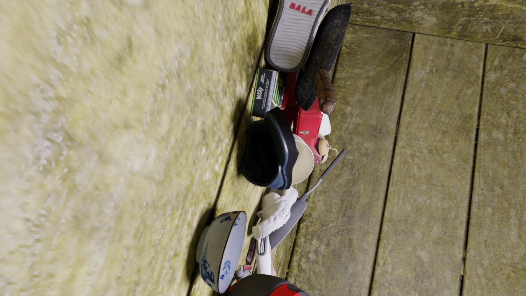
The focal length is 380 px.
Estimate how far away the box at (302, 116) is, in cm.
86.1
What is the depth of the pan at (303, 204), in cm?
105.1
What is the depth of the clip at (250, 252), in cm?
92.1
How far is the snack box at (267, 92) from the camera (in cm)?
69.4
